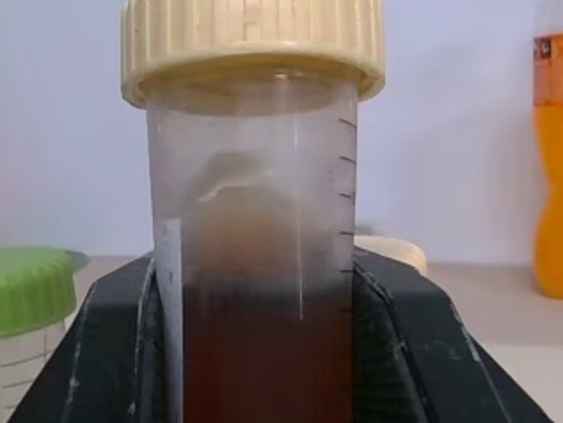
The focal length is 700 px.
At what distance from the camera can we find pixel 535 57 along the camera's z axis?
0.496 metres

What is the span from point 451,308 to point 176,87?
0.039m

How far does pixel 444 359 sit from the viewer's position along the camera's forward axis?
0.230 feet

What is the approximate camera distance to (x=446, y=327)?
2.96 inches

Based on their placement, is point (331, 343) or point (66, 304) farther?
point (66, 304)

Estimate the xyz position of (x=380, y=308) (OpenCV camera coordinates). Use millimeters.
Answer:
(11, 11, 79)

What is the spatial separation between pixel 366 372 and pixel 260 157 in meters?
0.027

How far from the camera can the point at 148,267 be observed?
0.292ft

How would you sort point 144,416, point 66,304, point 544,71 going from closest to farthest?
point 144,416 → point 66,304 → point 544,71

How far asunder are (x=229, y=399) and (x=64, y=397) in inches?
0.87

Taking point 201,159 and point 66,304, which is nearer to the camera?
point 201,159

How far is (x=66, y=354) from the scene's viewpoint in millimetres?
68

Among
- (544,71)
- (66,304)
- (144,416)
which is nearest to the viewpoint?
(144,416)

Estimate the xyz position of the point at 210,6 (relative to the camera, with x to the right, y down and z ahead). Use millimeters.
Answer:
(-8, -22, 76)

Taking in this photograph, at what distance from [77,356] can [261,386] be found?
0.86 inches

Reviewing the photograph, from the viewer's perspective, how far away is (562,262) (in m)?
0.502

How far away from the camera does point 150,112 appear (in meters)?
0.086

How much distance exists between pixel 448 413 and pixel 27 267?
0.297 feet

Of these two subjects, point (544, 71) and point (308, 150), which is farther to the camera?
point (544, 71)

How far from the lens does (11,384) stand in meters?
0.131

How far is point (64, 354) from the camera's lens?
0.225 feet

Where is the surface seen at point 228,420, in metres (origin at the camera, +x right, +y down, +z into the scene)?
(-0.006, 0.024, 0.079)
